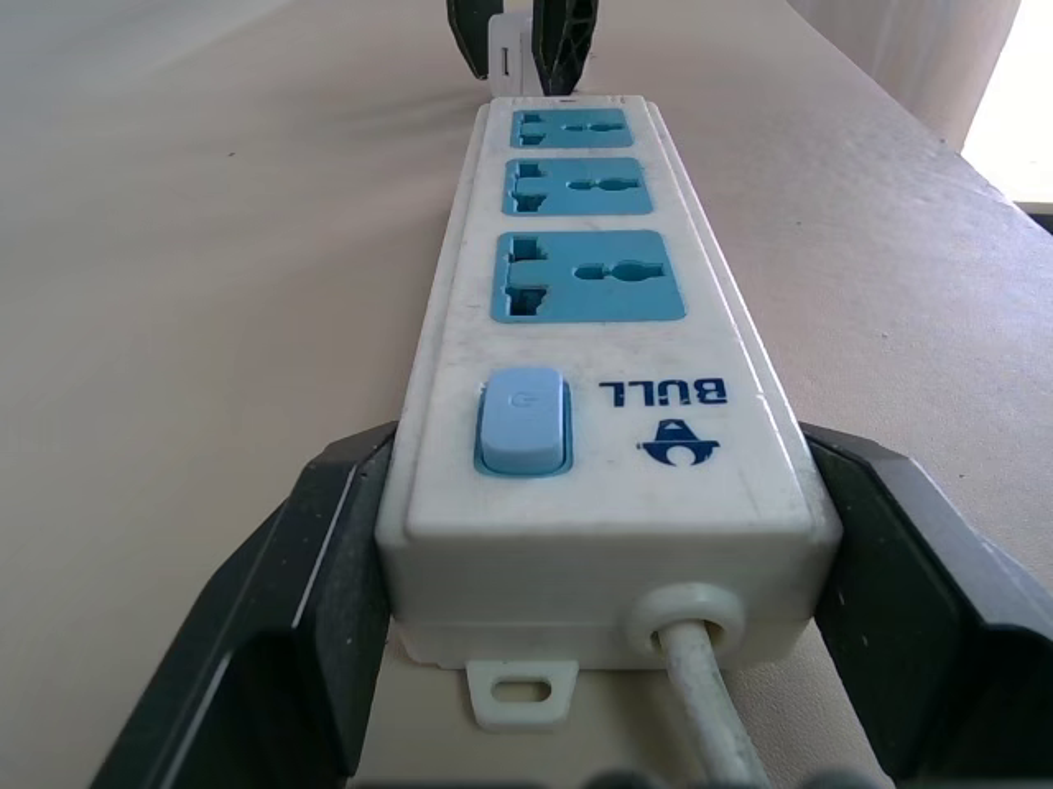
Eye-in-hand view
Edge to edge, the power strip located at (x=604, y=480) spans 2.3 inches.
